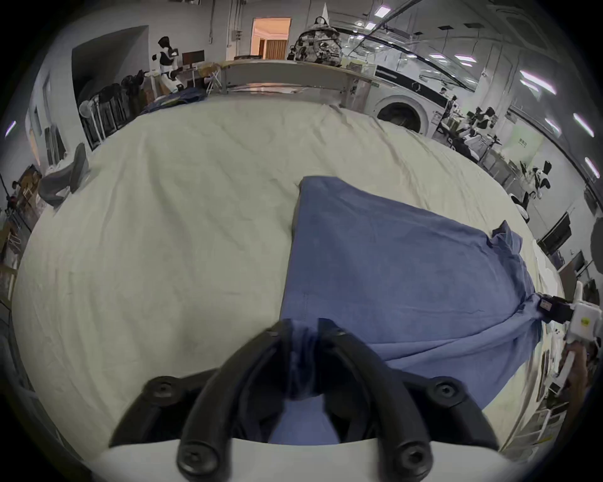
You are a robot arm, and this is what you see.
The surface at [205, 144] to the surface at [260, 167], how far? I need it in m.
0.140
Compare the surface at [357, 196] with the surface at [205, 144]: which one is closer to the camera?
surface at [357, 196]
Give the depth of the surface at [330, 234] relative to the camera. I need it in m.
0.192
